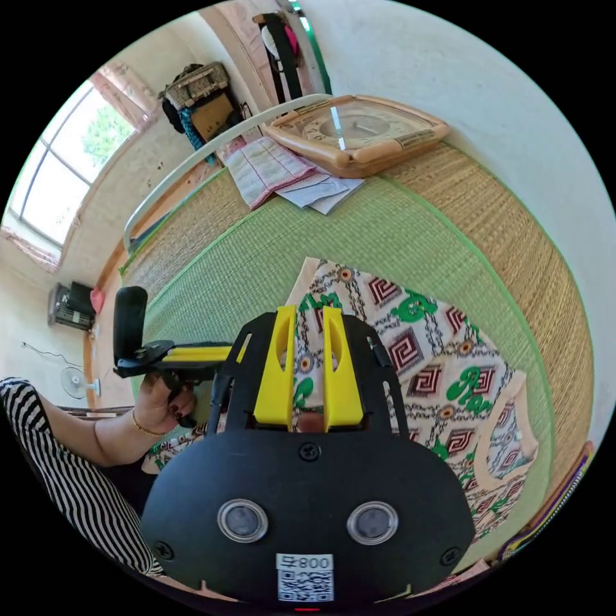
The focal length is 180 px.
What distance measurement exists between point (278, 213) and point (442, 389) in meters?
0.363

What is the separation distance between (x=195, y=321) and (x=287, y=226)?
227 millimetres

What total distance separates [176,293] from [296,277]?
25.7 cm

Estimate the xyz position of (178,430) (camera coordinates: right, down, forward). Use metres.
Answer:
(-0.232, 0.204, 0.225)

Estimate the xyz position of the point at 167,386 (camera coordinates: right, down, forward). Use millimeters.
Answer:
(-164, 83, 159)

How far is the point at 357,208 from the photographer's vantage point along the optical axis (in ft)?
0.837

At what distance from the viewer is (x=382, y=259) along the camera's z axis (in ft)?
0.744

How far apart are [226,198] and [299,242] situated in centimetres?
25.6

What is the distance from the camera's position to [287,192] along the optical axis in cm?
28.9

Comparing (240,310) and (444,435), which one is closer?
(444,435)

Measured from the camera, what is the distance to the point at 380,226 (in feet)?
0.783

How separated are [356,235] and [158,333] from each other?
1.337 ft

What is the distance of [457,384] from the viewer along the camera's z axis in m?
0.165

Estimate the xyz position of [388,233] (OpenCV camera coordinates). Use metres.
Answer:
(0.114, -0.117, 0.233)

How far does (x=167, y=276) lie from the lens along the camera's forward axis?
32.7cm

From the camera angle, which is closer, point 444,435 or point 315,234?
point 444,435

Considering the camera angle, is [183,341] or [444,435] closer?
[444,435]

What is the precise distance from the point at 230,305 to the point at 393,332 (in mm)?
235

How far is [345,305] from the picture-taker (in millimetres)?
223

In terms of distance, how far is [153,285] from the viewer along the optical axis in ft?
1.093

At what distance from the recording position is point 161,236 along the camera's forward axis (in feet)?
1.249
